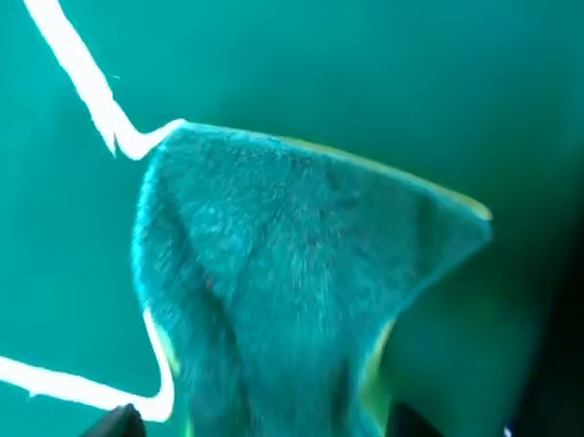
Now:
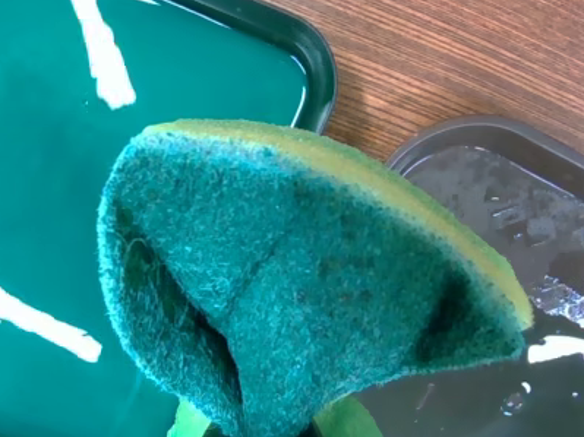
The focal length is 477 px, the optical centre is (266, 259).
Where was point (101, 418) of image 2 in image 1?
out of view
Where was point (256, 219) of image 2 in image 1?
moved
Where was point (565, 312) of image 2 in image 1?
out of view
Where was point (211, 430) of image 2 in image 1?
on the gripper
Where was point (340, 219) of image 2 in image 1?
moved
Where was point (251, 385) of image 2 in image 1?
moved
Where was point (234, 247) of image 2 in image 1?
moved
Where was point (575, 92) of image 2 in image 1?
out of view
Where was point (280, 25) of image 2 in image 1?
out of view
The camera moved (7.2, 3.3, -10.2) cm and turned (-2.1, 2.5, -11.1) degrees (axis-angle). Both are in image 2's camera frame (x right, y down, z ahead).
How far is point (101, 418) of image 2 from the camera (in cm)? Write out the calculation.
Match in image 1: out of view, so can't triangulate
Depth ~ 26.8 cm
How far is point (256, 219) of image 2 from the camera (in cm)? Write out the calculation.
Match in image 1: it moved, so can't triangulate
Depth ~ 6.5 cm
